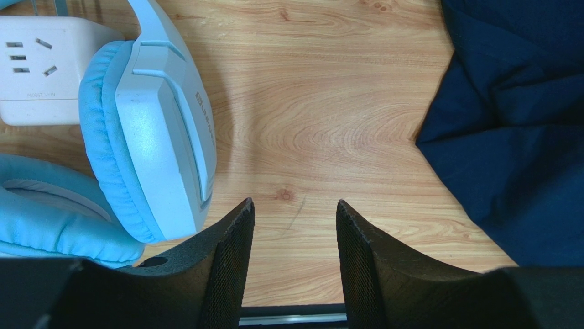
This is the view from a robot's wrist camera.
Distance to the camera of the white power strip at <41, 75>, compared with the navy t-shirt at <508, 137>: closer.
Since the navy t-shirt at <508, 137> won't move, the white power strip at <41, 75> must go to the right in the image to meet it.
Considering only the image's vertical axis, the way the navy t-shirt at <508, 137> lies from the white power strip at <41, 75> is down.
